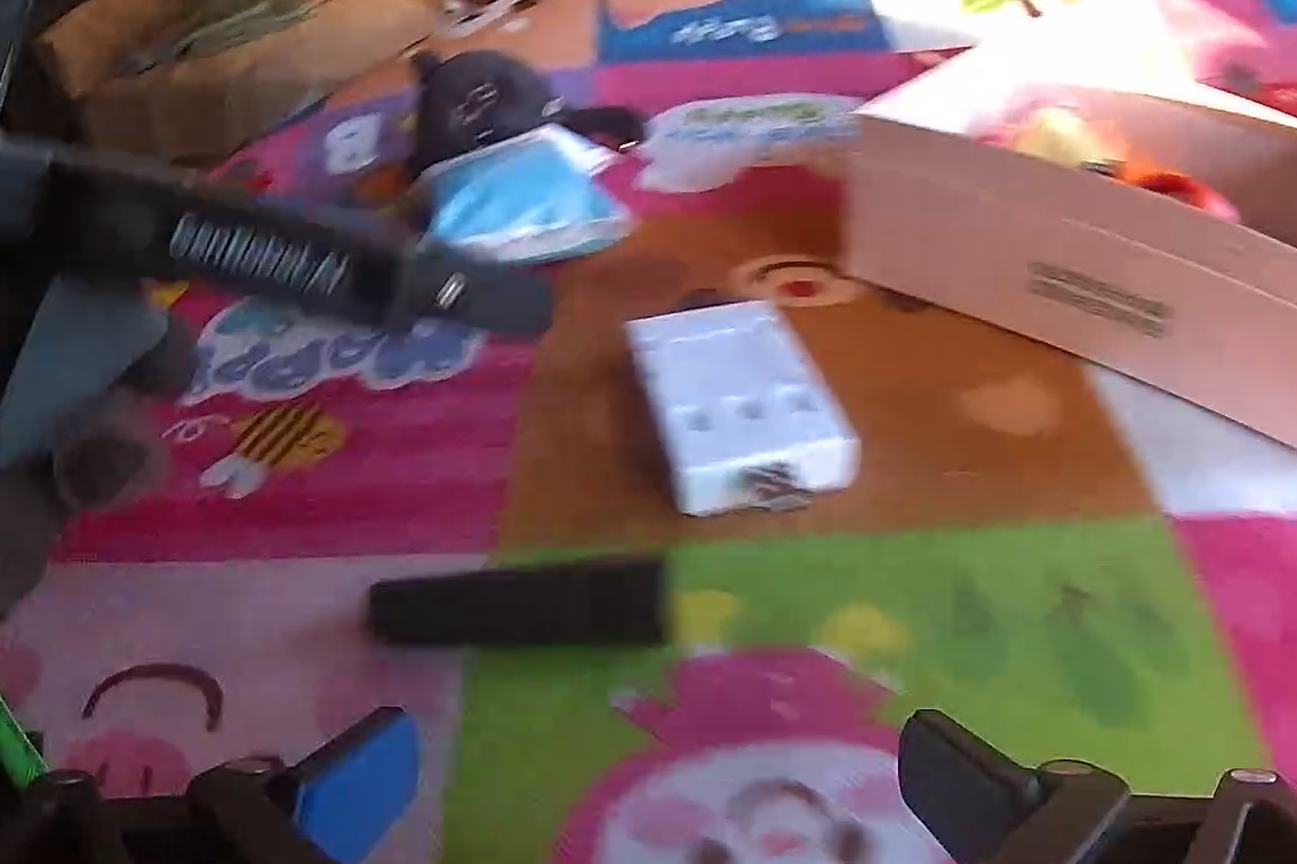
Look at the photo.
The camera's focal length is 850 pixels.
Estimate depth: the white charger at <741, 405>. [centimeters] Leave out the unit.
24.2

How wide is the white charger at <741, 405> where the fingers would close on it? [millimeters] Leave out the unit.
52

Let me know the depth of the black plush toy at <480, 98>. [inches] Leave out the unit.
14.3

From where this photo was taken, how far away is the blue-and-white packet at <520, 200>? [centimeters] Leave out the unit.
30.3

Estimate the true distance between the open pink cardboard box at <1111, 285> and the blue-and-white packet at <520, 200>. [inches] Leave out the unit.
8.4

